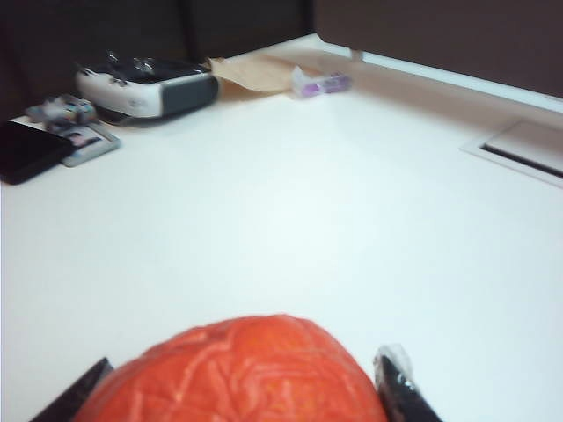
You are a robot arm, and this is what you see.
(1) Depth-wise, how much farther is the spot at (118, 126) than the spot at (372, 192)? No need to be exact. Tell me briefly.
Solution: About 176 mm further away.
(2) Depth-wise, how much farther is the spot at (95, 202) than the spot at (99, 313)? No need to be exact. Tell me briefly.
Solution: About 118 mm further away.
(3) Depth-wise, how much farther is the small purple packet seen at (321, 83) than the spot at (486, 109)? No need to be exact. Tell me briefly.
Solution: About 87 mm further away.
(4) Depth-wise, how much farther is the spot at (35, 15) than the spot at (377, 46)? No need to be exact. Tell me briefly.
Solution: About 592 mm further away.
